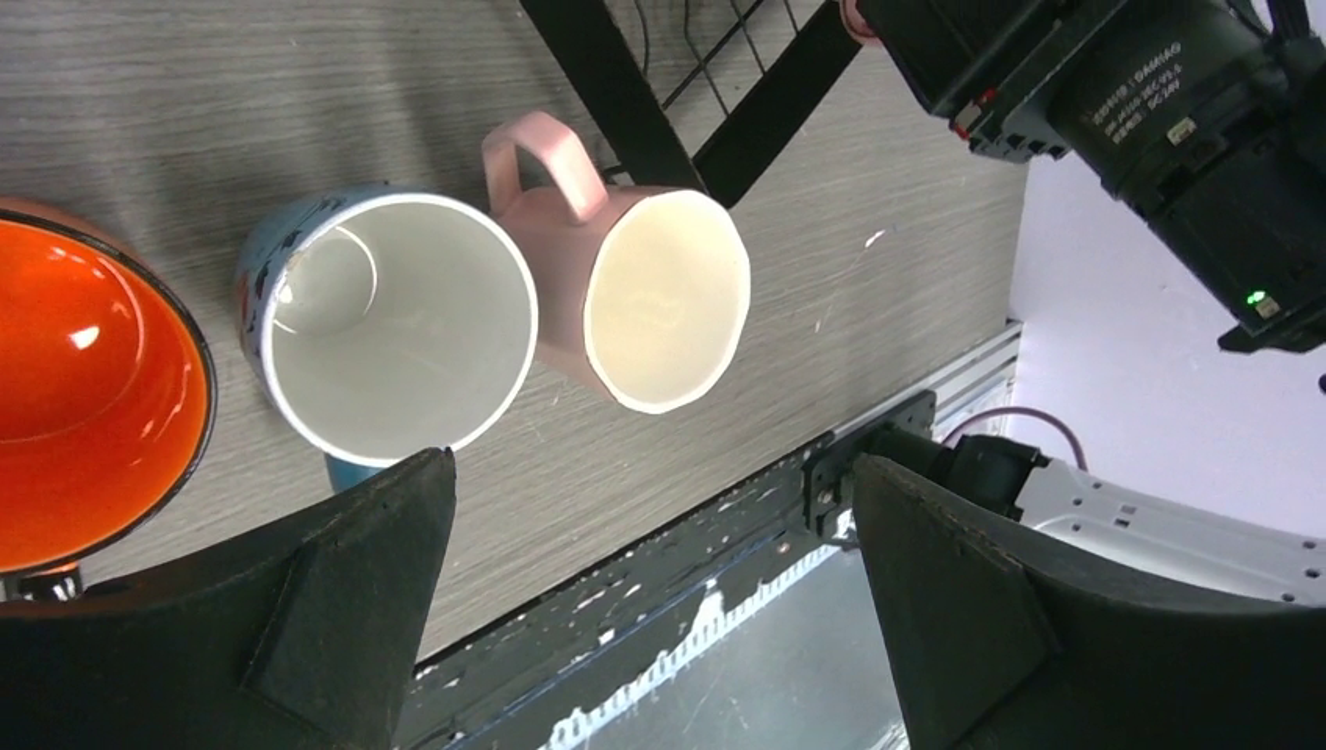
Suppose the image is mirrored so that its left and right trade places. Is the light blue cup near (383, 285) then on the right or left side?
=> right
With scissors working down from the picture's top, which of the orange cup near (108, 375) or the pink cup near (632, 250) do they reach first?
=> the pink cup
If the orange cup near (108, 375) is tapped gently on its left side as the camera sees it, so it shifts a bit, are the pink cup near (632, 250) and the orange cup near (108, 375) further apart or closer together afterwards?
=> closer together
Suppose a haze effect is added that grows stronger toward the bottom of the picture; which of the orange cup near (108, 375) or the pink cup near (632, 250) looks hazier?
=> the orange cup
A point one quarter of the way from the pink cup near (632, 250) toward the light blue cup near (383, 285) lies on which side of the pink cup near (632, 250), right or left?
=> left
